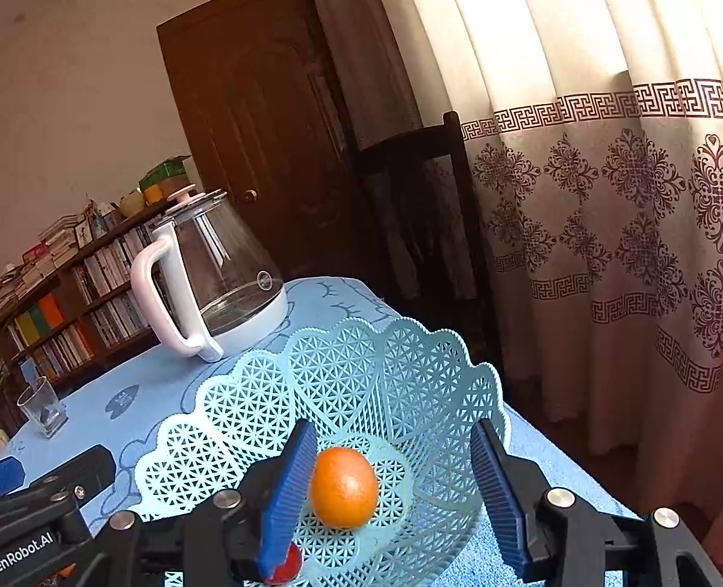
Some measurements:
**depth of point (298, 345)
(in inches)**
10.6in.

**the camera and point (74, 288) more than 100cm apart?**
Yes.

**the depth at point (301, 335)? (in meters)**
0.270m.

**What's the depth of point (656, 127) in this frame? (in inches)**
14.1in.

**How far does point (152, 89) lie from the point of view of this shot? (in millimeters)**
1495mm.

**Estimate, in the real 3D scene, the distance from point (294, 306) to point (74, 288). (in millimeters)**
1754mm.

